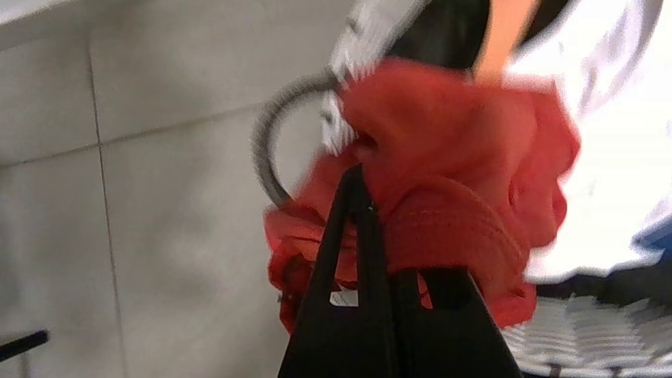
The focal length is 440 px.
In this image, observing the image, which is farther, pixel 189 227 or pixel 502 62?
pixel 189 227

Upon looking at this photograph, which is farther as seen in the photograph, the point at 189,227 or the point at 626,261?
the point at 189,227

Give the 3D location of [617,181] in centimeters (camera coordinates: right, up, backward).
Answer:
(18.2, 0.5, -28.4)

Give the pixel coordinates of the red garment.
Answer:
(448,168)

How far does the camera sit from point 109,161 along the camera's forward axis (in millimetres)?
893

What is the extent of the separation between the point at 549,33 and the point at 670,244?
163 mm

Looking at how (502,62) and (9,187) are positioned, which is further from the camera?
(9,187)

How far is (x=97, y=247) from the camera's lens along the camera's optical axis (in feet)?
2.94

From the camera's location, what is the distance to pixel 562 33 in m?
0.30

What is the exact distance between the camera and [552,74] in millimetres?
299

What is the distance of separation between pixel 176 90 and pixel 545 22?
0.69 metres

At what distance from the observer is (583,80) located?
29.0 cm

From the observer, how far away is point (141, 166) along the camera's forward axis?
86.6 centimetres

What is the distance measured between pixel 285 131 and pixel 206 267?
29.3 centimetres

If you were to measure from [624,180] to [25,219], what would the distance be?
1092 mm

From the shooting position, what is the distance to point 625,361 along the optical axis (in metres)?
0.29

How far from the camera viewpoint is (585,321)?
1.104 feet

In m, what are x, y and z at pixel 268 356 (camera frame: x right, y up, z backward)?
(-0.120, -0.293, -0.772)
